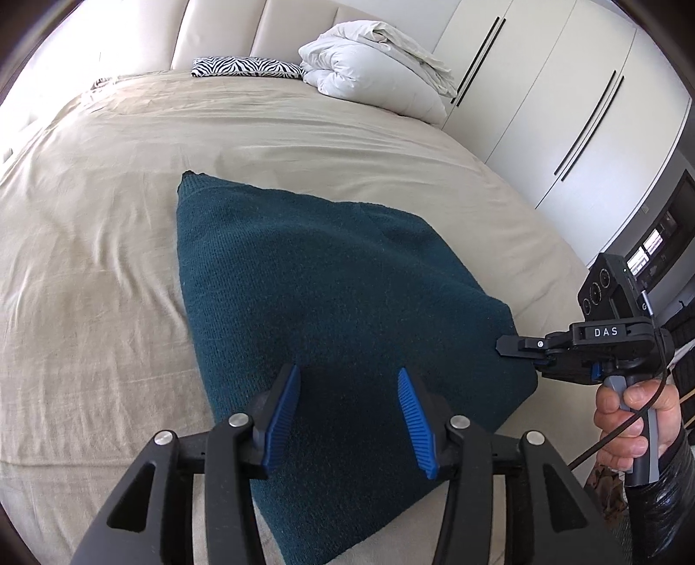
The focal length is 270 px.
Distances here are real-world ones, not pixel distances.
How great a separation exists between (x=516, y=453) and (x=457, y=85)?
2.438 metres

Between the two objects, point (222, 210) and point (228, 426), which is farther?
point (222, 210)

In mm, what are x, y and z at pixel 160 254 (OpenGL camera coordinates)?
(-161, 41, -188)

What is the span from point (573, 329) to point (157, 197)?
42.2cm

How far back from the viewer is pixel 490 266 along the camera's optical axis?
1.138ft

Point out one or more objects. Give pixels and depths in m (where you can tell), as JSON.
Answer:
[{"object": "beige bed", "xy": [96, 261]}, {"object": "dark teal knitted garment", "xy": [330, 296], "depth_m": 0.140}, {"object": "zebra-print pillow", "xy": [248, 68]}]

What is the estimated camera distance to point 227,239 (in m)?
0.139

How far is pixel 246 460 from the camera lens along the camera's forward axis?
0.198 ft

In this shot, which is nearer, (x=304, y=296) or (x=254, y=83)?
(x=304, y=296)

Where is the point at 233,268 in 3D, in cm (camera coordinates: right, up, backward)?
(-5.8, 1.7, -12.8)

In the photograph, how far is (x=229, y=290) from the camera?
12.3 centimetres

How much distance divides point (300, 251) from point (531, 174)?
6.305 feet

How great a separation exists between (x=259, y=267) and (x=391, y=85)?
111.4 centimetres

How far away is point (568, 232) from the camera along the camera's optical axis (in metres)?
1.225

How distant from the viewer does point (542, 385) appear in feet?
0.777

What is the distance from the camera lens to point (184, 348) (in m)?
0.155

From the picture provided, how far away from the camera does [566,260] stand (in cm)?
57.4

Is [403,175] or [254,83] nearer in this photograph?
[403,175]
